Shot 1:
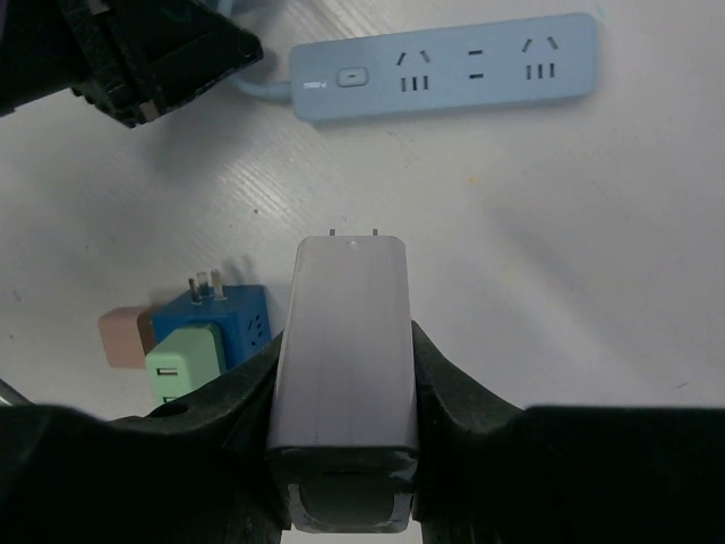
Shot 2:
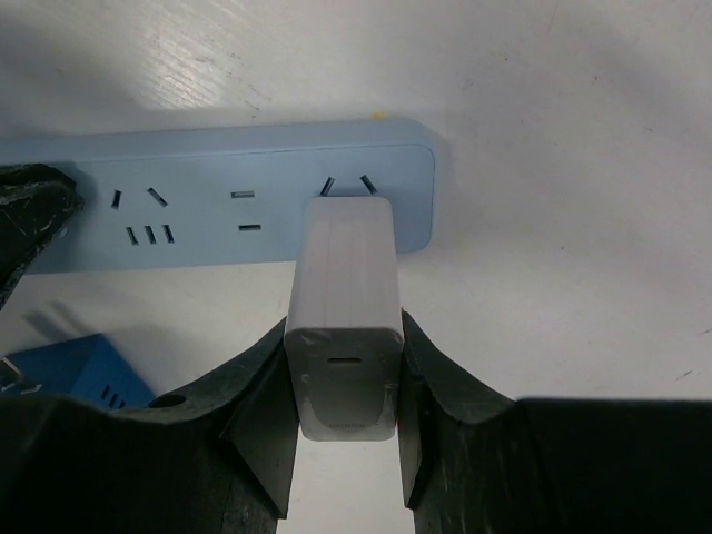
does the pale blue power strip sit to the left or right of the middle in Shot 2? left
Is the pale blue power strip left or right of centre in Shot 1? right
